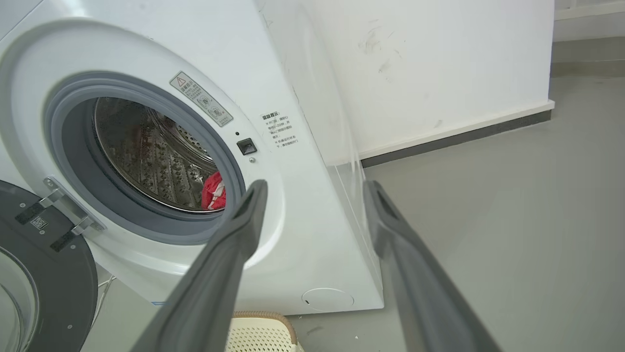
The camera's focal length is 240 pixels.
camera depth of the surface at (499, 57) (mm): 721
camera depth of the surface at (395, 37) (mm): 729
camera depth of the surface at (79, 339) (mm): 445
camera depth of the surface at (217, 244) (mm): 78
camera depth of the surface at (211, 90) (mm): 300
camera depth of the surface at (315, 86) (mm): 406
